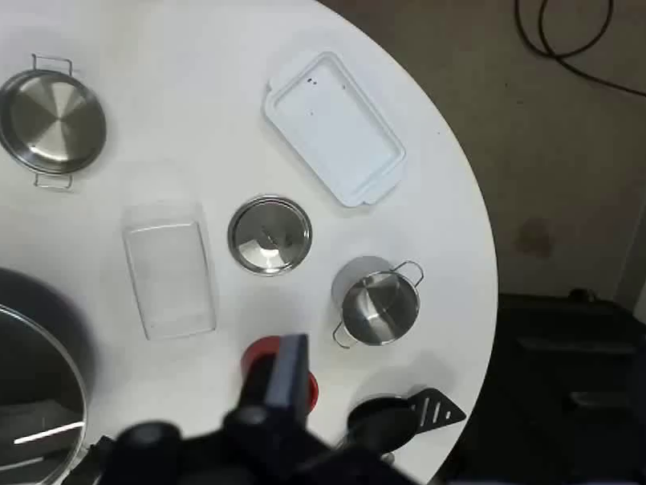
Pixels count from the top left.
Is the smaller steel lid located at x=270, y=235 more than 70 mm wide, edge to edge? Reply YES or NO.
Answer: YES.
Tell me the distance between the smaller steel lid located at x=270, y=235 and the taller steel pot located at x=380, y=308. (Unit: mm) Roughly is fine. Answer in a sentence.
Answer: The segment joining the smaller steel lid located at x=270, y=235 and the taller steel pot located at x=380, y=308 has a length of 152 mm.
